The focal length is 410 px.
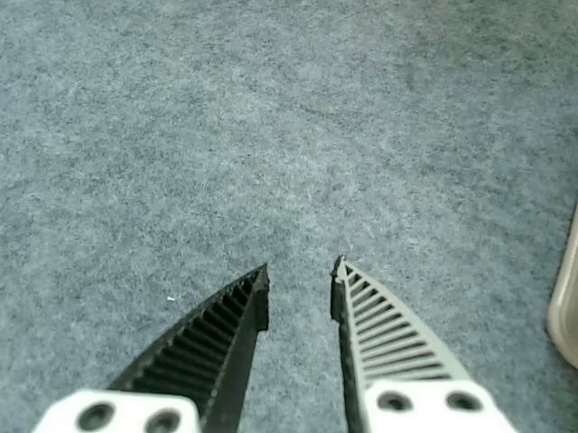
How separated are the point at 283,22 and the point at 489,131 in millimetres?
135

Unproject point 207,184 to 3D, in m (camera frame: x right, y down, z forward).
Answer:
(-0.039, -0.016, 0.198)

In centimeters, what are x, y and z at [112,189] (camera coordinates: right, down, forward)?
(-8.5, -1.3, 19.8)

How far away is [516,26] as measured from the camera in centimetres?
24.1

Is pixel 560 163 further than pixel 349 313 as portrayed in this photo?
Yes

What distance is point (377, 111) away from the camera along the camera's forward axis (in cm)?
21.5

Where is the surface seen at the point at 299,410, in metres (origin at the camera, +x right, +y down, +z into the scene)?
(0.004, 0.072, 0.151)

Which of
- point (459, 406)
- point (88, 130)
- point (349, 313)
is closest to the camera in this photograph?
point (459, 406)

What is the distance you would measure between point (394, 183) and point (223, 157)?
0.085 meters

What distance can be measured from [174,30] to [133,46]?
1.04 inches

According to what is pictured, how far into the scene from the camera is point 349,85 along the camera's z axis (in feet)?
0.734

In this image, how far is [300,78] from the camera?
227mm

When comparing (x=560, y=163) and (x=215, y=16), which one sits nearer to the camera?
(x=560, y=163)

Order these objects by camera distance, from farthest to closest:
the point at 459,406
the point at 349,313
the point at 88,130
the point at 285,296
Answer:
the point at 88,130 → the point at 285,296 → the point at 349,313 → the point at 459,406

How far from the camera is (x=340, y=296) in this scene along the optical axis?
0.110 meters

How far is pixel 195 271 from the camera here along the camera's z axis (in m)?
0.177

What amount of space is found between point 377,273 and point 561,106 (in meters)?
0.138

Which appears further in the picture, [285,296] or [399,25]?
[399,25]

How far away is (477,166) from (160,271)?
0.156 metres

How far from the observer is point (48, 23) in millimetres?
253

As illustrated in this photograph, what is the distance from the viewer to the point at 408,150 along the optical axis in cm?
20.3

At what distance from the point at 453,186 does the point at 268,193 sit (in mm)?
88

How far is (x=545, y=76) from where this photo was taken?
8.77 inches
